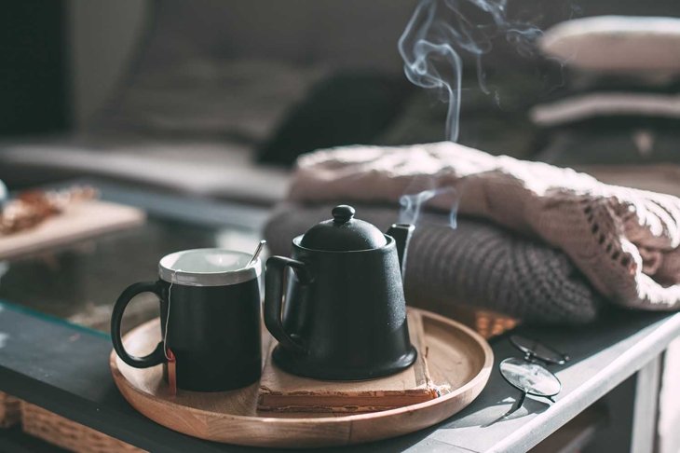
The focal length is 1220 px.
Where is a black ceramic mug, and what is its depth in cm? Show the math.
Position in the image: (202, 320)
Edge pixels: (193, 251), (213, 391)
Apparent size = sqrt((213 - 193)^2 + (391 - 251)^2) = 141 px
Physical size ≈ 12.2 cm
Distance from the camera = focal length * physical size / apparent size = 1220 * 12.2 / 141 = 105.6 cm
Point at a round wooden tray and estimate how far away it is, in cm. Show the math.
Position in the image: (306, 429)
Edge pixels: (135, 406), (484, 384)
Apparent size = sqrt((484 - 135)^2 + (406 - 384)^2) = 350 px
Physical size ≈ 29.4 cm
Distance from the camera = focal length * physical size / apparent size = 1220 * 29.4 / 350 = 102.5 cm
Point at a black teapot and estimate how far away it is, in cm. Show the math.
Position in the image: (340, 302)
Edge pixels: (331, 378), (353, 209)
Apparent size = sqrt((353 - 331)^2 + (378 - 209)^2) = 170 px
Physical size ≈ 14.7 cm
Distance from the camera = focal length * physical size / apparent size = 1220 * 14.7 / 170 = 105.5 cm
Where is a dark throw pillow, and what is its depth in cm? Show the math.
Position in the image: (337, 115)
Edge pixels: (257, 154), (408, 83)
Apparent size = sqrt((408 - 257)^2 + (154 - 83)^2) = 167 px
Physical size ≈ 36.0 cm
Distance from the camera = focal length * physical size / apparent size = 1220 * 36.0 / 167 = 263.0 cm
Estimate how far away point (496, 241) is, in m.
1.261
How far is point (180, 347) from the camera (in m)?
1.055
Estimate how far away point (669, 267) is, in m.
1.256
